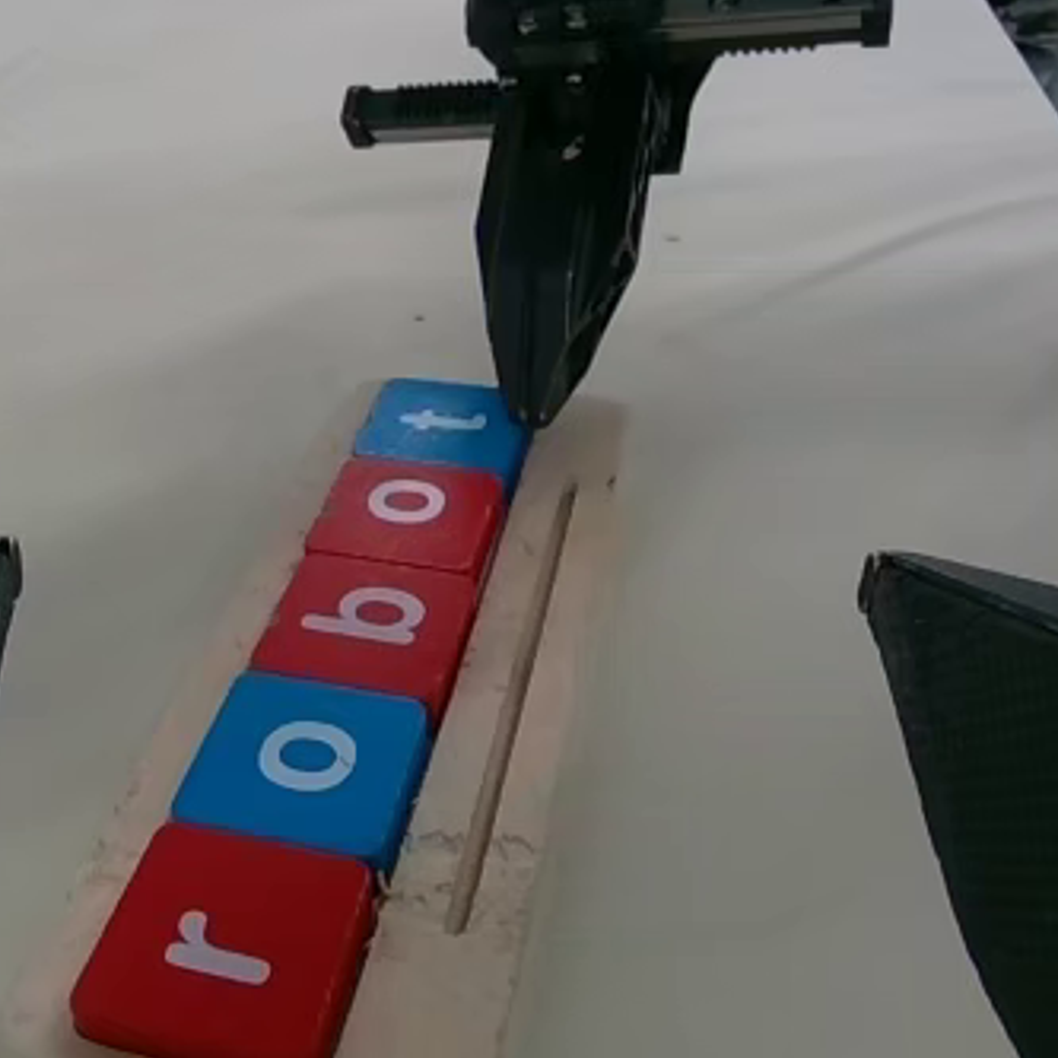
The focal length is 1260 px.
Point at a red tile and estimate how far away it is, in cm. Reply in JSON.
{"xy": [223, 964], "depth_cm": 14.5}
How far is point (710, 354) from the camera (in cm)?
29.3
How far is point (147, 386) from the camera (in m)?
0.294
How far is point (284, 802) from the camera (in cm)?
16.4
